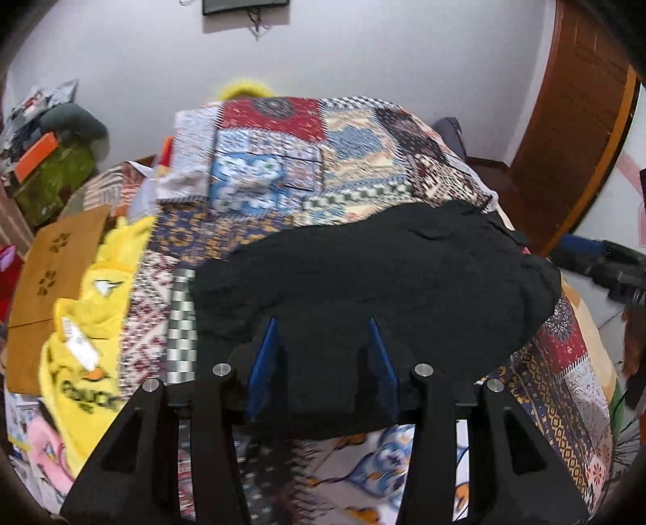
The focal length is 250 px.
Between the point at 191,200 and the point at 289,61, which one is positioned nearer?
the point at 191,200

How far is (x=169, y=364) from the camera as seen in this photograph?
0.246 meters

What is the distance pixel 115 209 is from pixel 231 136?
0.489 m

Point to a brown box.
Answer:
[45,275]

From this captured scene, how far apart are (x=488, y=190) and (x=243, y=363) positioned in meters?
0.666

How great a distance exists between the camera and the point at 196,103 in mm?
986

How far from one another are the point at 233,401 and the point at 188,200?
40.0 cm

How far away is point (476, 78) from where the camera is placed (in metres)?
1.079

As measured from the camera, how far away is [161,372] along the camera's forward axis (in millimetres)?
235

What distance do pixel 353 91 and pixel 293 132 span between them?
940mm

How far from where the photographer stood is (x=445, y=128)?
124.4 cm

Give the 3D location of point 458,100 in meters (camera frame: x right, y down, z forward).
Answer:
(0.892, -1.047, 1.226)

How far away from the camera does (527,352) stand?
0.721 feet

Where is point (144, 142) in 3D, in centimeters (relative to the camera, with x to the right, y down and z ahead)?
(-102.3, -66.4, 103.1)

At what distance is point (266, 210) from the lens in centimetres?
43.0

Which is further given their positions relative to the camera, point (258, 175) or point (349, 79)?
point (349, 79)

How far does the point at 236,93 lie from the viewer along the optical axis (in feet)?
3.310

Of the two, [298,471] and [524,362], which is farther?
[524,362]
